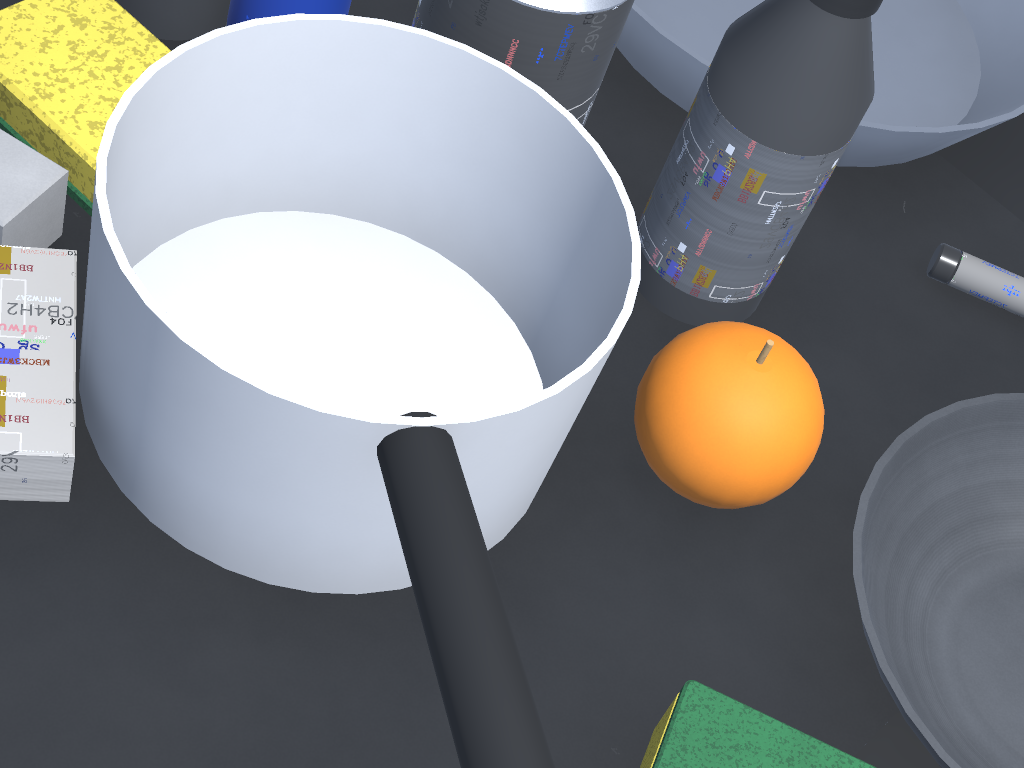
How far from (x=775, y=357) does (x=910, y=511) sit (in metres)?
0.078

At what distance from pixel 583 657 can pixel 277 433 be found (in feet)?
0.455

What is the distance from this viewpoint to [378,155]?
0.660 metres

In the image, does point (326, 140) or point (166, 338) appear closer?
point (166, 338)

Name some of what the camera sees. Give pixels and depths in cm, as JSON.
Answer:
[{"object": "pot", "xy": [361, 292], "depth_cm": 66.3}]

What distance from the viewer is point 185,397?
530mm

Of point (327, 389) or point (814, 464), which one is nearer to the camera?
point (327, 389)

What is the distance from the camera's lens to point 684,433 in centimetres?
61.0

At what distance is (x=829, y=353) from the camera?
2.334ft

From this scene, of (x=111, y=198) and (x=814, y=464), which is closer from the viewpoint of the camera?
(x=111, y=198)

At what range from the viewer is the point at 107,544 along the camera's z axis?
1.893 ft

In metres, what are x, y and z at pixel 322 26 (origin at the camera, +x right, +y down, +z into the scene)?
(-0.063, -0.119, 0.612)

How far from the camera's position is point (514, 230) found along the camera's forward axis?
25.75 inches

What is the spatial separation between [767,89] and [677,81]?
145mm

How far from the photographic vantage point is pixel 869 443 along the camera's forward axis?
68.8 centimetres

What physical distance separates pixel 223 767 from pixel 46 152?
24.0 centimetres

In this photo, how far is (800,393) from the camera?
2.019ft

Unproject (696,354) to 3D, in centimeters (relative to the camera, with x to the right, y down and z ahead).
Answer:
(6.2, -1.0, 61.7)
